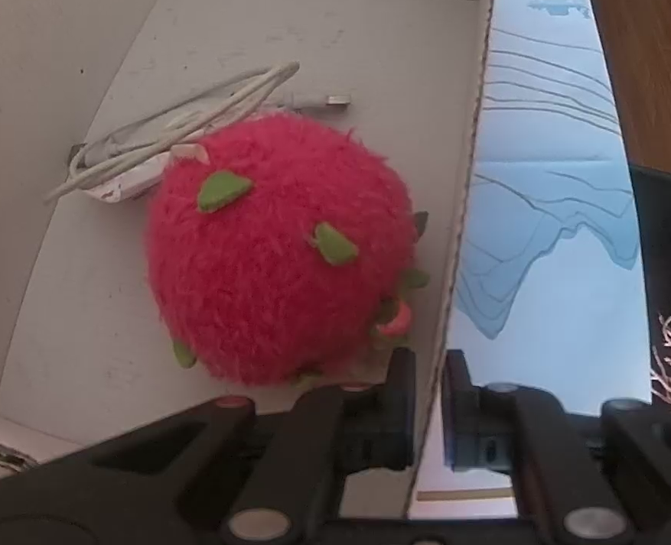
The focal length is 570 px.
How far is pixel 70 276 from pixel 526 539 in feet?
0.733

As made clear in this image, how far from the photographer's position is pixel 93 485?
2.67 inches

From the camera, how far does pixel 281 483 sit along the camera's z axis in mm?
70

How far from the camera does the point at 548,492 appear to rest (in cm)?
6.2

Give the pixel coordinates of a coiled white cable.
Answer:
(189, 133)

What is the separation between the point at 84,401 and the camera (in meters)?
0.204

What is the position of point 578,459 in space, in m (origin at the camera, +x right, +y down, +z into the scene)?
(0.032, 0.026, 0.068)

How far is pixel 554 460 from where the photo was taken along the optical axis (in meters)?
0.070

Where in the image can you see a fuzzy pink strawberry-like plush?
[282, 257]

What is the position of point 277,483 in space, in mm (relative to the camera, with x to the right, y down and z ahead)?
(-8, 27, 70)

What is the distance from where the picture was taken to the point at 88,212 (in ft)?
0.798

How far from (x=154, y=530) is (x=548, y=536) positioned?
0.147 feet

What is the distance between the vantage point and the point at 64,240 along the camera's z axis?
0.239 metres

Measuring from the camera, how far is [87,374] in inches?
8.20
